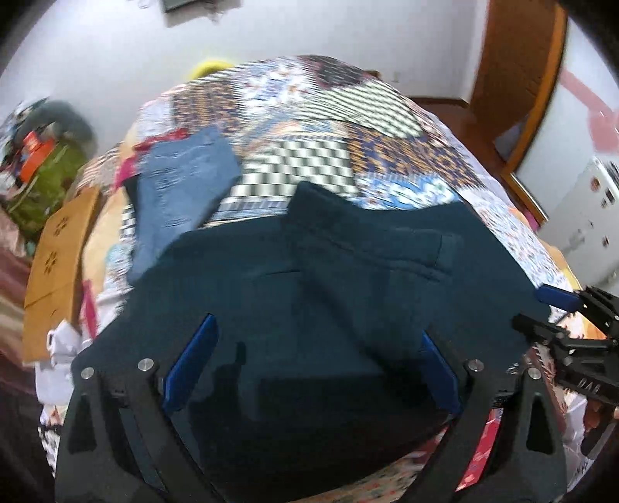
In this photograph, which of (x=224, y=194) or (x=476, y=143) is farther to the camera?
(x=476, y=143)

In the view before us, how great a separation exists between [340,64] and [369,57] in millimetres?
1102

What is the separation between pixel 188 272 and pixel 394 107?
495 millimetres

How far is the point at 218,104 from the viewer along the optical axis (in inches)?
19.92

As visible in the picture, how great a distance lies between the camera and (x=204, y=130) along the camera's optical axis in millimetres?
431

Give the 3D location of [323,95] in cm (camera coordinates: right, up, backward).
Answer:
(2.9, 35.0, -46.0)

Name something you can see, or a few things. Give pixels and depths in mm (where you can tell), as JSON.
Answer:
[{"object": "dark teal pants", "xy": [310, 302]}, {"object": "patchwork bedspread", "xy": [387, 128], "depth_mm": 413}]

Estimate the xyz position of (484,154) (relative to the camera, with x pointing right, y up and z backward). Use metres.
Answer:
(1.216, 0.666, -1.229)

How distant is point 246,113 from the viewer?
50.8 centimetres

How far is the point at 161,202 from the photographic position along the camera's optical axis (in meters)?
0.34

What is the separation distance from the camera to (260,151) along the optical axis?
1.005 feet

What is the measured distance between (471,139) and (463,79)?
0.80 metres

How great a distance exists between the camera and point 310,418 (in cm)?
11.1

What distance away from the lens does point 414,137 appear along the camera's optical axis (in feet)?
1.34

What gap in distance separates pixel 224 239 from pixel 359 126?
0.30 meters

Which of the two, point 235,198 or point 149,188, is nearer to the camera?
point 235,198

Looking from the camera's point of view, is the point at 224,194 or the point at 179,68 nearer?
the point at 224,194

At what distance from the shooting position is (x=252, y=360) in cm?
13.7
